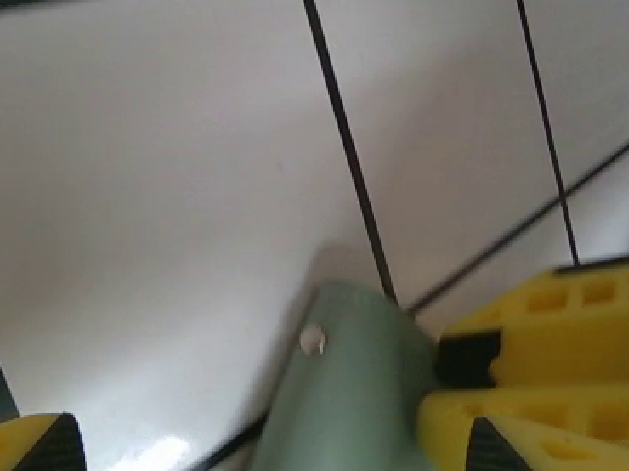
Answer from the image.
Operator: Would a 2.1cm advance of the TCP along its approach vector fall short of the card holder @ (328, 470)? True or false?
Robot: true
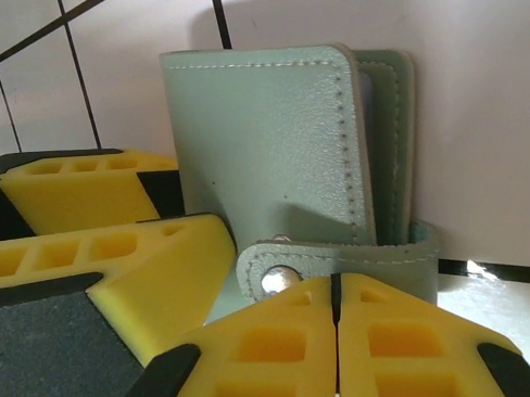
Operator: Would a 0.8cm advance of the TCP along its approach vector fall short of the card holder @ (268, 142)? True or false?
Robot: true
